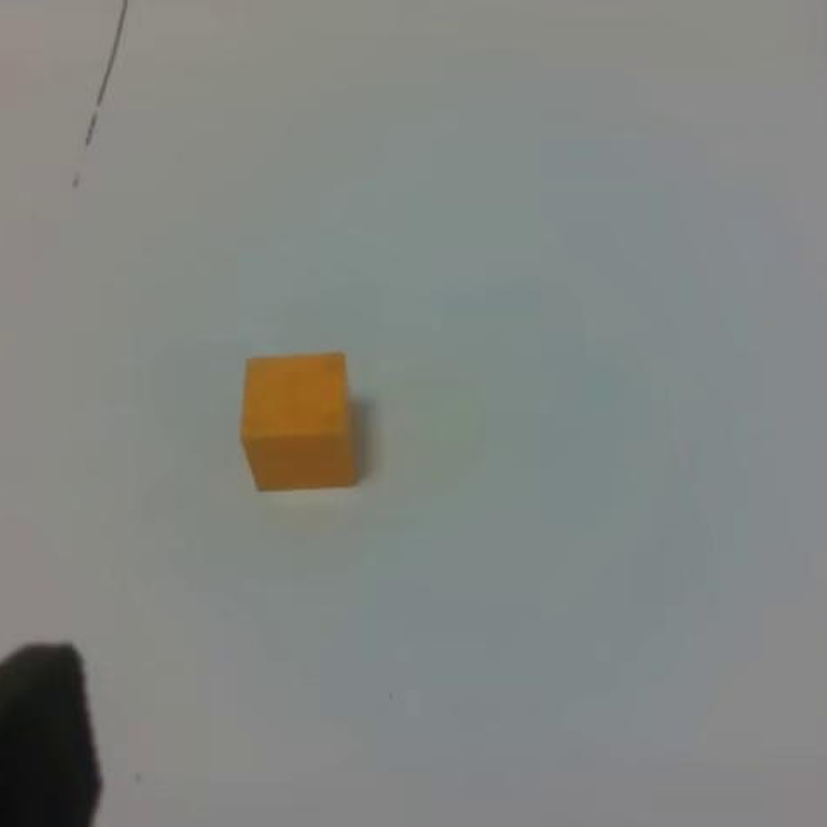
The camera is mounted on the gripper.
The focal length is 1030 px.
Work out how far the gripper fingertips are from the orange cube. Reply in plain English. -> Something like 10.4 inches.
